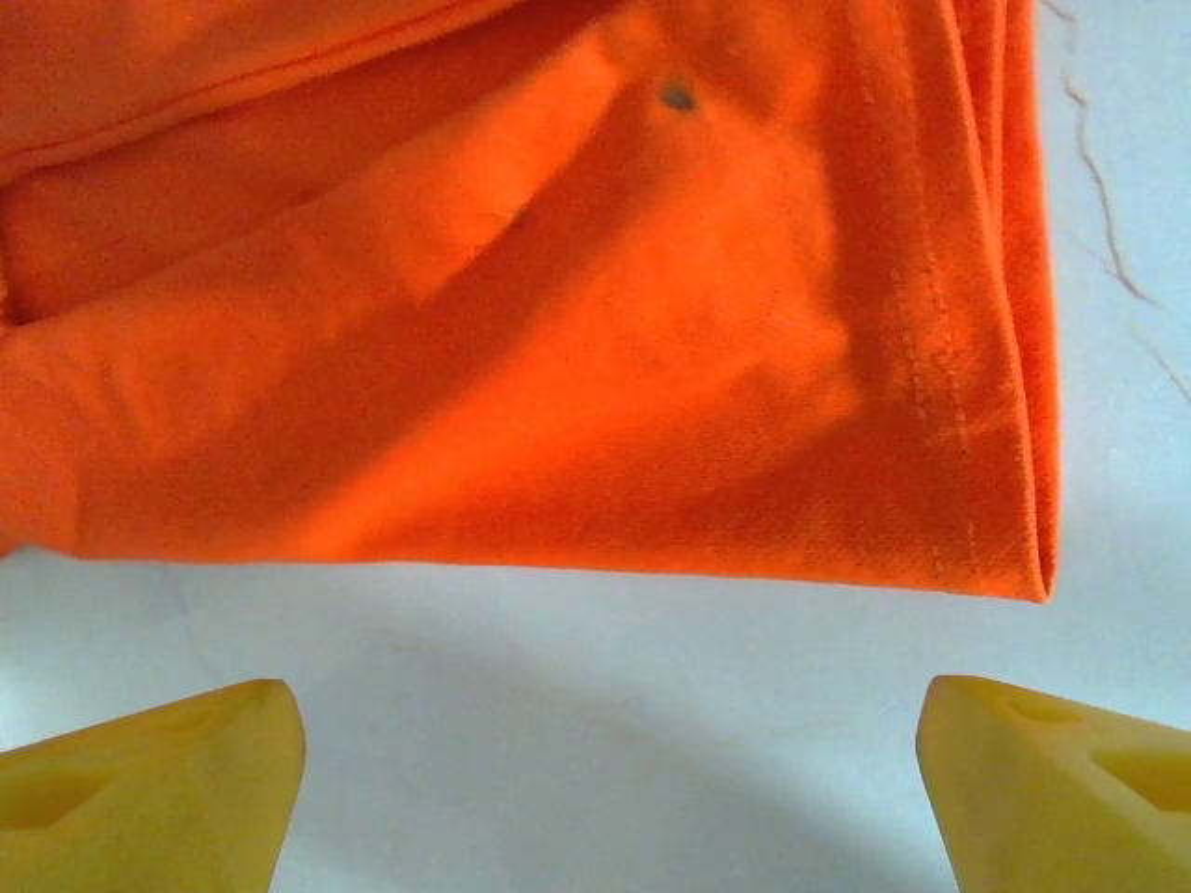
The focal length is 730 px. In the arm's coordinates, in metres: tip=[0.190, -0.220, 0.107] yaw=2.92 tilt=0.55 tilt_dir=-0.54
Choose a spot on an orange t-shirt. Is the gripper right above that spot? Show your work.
Orange t-shirt: at (585, 283)
Where the gripper would land: (795, 510)
Offset right in the picture ≈ -0.050 m
Offset up in the picture ≈ 0.049 m
Picture right, in the arm's axes = (cos(yaw), sin(yaw)) = (cos(2.92), sin(2.92)) = (-0.976, 0.220)
Picture up, in the arm's axes = (-sin(yaw), cos(yaw)) = (-0.220, -0.976)
Move = offset right × picture right + offset up × picture up = -0.050 × (-0.976, 0.220) + 0.049 × (-0.220, -0.976) = (0.038, -0.059) m
Target = tip + move = (0.190, -0.220) + (0.038, -0.059) = (0.228, -0.279) m
Length of the move = √(0.038² + (-0.059)²) = 0.070 m
Lined up (within 0.02 m)? 0.070 ≥ 0.02, so no
